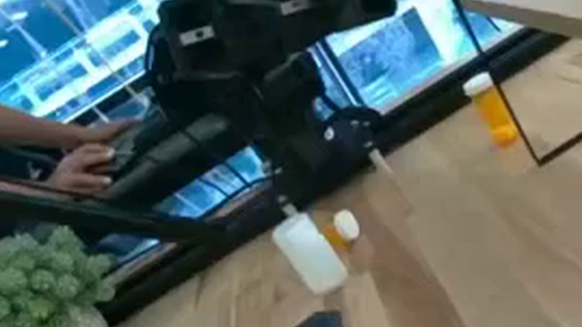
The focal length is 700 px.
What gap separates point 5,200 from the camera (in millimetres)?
756

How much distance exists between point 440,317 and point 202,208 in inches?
17.61

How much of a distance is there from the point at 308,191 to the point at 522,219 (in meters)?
0.321

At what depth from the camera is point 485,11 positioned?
0.424m

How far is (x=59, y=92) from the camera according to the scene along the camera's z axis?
3252mm

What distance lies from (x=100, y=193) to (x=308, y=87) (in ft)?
0.805

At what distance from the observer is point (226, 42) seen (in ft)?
1.886

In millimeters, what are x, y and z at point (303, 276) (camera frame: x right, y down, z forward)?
(12, 89, 558)

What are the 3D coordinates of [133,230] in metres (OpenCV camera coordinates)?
(-0.158, 0.071, 0.767)

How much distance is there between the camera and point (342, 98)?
82.1 cm

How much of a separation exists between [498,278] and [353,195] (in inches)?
11.31

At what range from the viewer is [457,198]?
1.840 feet

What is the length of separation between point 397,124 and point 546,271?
37.8cm

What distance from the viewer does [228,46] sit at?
0.576 meters

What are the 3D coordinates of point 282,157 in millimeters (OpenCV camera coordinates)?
(-5, -6, 760)

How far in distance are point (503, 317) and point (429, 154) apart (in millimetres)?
305

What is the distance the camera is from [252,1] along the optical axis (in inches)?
21.91

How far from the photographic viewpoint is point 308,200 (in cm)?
75.8
